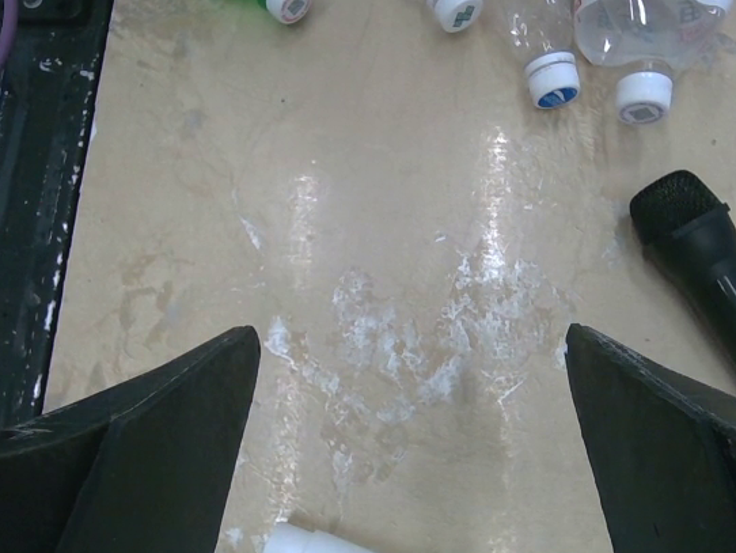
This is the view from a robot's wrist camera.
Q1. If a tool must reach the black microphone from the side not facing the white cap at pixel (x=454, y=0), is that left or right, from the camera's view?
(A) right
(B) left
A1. (A) right

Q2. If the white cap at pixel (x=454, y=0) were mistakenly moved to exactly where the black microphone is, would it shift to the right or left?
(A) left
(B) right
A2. (B) right

